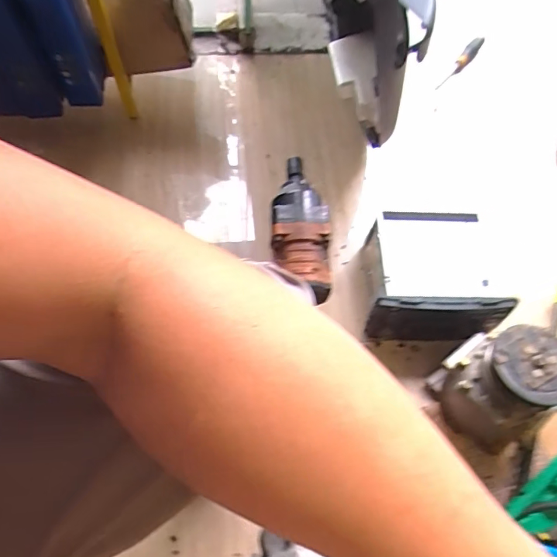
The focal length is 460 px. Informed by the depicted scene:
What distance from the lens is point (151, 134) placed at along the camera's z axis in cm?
94.5

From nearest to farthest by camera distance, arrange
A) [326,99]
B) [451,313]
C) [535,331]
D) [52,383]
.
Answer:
1. [52,383]
2. [535,331]
3. [451,313]
4. [326,99]

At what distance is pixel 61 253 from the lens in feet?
0.541

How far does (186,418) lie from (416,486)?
9.2 cm

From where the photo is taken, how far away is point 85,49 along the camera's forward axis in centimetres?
75.4

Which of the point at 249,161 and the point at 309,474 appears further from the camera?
the point at 249,161

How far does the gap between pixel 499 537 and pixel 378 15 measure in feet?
1.872

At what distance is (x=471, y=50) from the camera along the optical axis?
44.45 inches

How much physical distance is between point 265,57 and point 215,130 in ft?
0.684

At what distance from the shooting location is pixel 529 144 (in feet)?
3.412

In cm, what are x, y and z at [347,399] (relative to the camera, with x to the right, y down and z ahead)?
(2.7, 4.7, 18.0)

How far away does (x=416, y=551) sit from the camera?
0.567 feet

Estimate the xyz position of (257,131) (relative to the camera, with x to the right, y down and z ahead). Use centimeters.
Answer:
(-4.5, -31.0, 97.1)

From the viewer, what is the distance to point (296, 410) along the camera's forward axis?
17.3 centimetres

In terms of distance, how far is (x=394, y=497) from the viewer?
0.175 metres

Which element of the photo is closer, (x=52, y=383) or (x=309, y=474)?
(x=309, y=474)

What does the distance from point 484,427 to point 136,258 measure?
608mm

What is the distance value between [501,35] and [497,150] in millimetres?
374

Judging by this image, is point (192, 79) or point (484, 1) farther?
point (484, 1)

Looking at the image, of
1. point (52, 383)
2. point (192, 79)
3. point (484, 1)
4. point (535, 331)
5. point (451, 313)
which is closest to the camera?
point (52, 383)

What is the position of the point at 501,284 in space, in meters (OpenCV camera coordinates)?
(0.359, 0.010, 0.745)

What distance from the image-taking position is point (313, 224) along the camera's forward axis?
1.768 ft

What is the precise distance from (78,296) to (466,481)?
0.557ft
